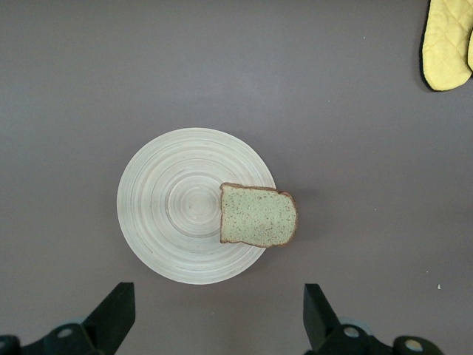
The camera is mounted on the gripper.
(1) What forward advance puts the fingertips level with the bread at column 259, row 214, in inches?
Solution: Looks like 13.8in.
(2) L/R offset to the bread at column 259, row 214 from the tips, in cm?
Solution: 4.6cm to the right, more or less.
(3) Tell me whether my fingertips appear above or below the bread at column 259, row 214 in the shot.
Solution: The fingertips appear below the bread at column 259, row 214 in the shot.
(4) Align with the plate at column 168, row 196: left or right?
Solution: It's left for the plate at column 168, row 196.
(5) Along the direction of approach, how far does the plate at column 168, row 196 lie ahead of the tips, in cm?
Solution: Close to 38.4cm.
